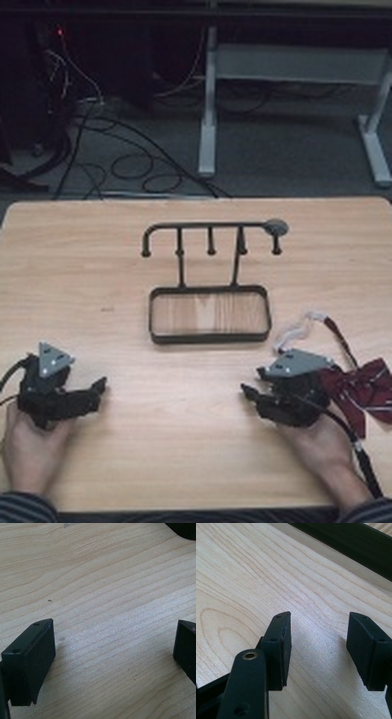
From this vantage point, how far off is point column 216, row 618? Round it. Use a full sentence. The range from the camera to point column 216, row 618 is 12cm.
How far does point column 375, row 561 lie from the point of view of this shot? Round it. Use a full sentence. The depth at point column 375, row 561 is 13cm.
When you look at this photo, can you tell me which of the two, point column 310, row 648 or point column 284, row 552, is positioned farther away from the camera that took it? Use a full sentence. Of the two, point column 310, row 648 and point column 284, row 552, the farther is point column 284, row 552.
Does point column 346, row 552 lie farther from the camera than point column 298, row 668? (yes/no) yes
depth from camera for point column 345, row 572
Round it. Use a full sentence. The camera is separated from point column 345, row 572 by 14cm.
